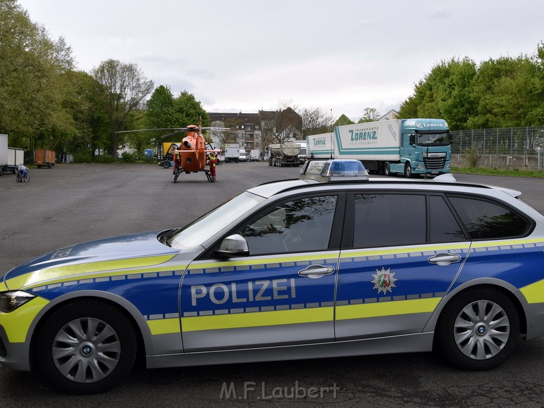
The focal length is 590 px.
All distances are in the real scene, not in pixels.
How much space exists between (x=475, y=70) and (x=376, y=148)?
37.0 m

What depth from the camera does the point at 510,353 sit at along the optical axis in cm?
460

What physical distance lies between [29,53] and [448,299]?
45.9 meters

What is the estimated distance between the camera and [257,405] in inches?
153

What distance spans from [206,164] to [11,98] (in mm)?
17589

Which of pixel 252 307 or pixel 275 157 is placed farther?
pixel 275 157

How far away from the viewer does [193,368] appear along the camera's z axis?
4.59m

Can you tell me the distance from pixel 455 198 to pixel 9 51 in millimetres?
41278

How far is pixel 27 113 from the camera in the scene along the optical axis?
158 ft

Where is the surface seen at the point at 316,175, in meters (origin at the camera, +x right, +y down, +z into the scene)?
(0.37, -0.24, 4.96)

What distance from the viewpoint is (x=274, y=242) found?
4.34 m

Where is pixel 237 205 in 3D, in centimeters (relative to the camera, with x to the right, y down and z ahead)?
(-29, 1, 498)

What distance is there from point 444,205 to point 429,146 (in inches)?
1158

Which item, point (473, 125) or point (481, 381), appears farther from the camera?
point (473, 125)

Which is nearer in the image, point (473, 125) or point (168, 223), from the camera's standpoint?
point (168, 223)

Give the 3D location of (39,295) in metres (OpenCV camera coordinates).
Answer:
(-1.57, 0.62, 3.98)

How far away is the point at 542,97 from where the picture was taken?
162 ft

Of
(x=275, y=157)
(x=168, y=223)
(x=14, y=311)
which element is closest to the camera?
(x=14, y=311)

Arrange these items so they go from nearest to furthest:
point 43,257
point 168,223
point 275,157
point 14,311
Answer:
point 14,311
point 43,257
point 168,223
point 275,157

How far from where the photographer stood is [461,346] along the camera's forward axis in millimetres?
4435

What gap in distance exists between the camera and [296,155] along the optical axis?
192 feet

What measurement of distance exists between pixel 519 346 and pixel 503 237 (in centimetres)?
110

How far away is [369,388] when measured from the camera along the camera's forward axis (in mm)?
4148
